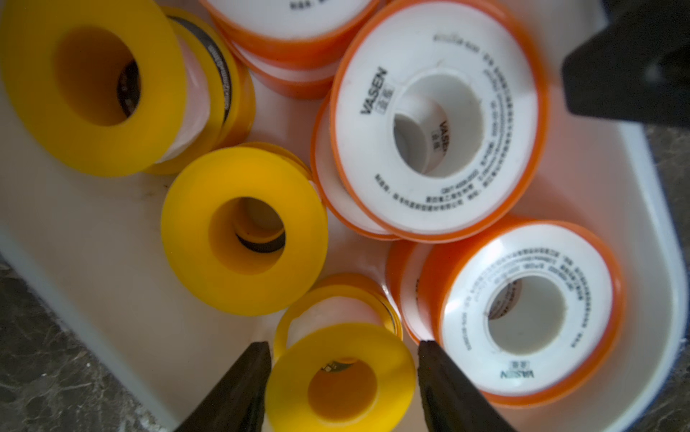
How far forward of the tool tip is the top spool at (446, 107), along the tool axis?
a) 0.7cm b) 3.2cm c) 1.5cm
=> b) 3.2cm
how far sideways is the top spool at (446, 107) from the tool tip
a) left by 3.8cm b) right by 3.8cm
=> b) right by 3.8cm
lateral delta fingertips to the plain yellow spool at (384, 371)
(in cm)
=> right by 1.5cm
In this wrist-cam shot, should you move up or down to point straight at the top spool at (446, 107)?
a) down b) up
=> b) up
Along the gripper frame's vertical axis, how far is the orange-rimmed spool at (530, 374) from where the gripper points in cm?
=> down by 0.7cm
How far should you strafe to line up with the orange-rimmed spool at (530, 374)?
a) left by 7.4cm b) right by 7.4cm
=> b) right by 7.4cm
